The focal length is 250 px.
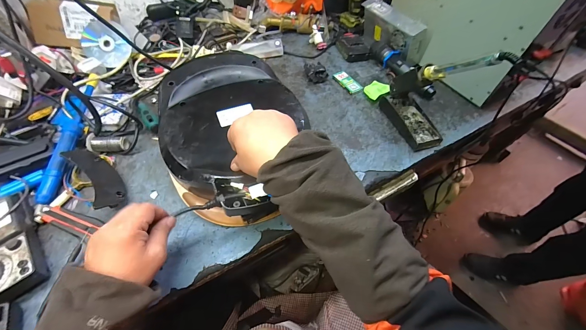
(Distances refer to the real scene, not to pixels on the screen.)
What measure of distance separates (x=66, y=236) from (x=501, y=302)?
1546 millimetres

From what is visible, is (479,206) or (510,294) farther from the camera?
(479,206)

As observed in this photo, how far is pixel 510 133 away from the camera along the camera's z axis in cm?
136.3

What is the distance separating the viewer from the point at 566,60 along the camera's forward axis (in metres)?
0.833

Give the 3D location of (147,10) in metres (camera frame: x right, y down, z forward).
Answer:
(-0.451, -0.478, 0.787)

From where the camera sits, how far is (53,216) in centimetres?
43.9

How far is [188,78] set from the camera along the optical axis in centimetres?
49.3

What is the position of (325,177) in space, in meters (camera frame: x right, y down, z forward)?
(0.036, 0.014, 0.280)

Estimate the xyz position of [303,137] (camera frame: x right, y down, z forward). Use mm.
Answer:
(13, -32, 303)

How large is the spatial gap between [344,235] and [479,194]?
168.0 cm

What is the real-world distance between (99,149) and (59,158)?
0.066 meters

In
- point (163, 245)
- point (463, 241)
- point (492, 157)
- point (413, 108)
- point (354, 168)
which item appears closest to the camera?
point (163, 245)

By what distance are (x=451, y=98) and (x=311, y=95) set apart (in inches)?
15.01

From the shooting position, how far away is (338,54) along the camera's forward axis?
80.6cm

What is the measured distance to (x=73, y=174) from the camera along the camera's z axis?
1.625 feet

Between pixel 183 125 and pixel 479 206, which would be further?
pixel 479 206

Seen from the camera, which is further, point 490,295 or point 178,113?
point 490,295

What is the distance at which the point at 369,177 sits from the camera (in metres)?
0.521

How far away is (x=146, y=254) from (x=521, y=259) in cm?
136.9

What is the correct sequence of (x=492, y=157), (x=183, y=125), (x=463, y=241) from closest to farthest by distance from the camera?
(x=183, y=125), (x=463, y=241), (x=492, y=157)

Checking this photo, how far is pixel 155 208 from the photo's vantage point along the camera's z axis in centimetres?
35.0

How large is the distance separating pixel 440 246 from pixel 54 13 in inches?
67.41

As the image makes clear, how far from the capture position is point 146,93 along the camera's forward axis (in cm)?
64.1
